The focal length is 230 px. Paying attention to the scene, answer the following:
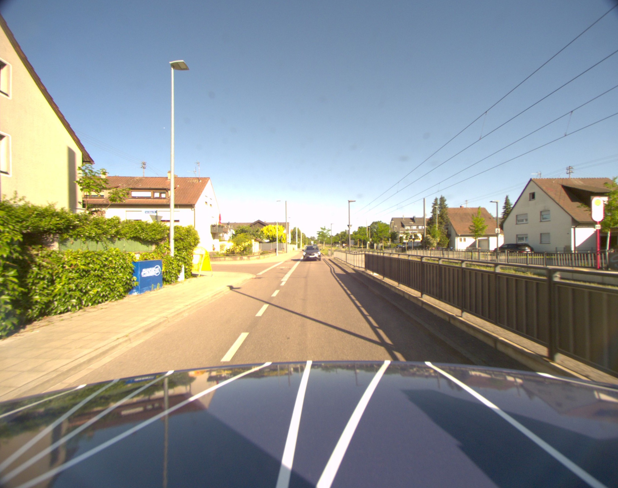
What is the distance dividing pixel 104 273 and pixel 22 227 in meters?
2.01

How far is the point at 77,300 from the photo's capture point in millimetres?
5297

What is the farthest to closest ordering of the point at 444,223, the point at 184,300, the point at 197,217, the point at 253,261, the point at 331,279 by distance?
the point at 444,223 > the point at 197,217 > the point at 253,261 > the point at 331,279 > the point at 184,300

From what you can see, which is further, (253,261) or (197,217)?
(197,217)

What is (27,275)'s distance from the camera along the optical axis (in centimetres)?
428

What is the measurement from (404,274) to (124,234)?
821 centimetres

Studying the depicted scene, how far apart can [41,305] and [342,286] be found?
7.79 meters

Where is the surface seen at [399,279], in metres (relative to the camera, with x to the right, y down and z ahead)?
(2.58, 1.03, 6.57)

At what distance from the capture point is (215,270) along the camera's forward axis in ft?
54.9

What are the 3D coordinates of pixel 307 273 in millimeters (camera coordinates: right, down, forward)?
(-64, 1726, 13469)

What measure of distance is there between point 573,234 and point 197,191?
43.6m

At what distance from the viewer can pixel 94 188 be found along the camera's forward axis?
10732 mm

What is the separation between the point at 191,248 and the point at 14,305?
658 cm

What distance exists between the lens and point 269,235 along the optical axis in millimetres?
57155

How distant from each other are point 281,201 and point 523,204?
3345 cm

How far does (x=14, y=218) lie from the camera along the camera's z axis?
4176mm

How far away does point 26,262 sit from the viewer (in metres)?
4.50

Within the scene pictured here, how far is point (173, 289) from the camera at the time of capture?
8.56 metres

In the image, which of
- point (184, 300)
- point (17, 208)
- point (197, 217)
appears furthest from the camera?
point (197, 217)

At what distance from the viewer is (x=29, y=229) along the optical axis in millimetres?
4320

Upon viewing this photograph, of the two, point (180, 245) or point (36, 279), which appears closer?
point (36, 279)

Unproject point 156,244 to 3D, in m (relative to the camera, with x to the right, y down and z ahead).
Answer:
(-5.71, 0.02, 8.69)

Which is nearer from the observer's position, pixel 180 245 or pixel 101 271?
pixel 101 271
